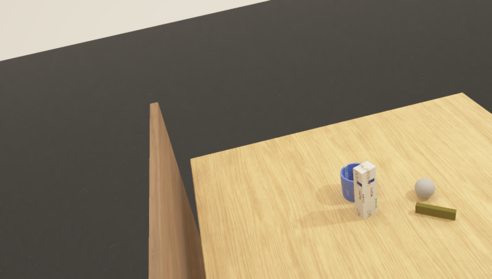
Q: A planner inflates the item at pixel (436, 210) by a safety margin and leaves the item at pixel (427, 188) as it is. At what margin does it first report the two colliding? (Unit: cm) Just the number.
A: 2.7
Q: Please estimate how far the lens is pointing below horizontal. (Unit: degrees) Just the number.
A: 32
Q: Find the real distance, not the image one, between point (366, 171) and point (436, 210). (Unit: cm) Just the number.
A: 16.2
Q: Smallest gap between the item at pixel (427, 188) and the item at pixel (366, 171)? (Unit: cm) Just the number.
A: 9.0
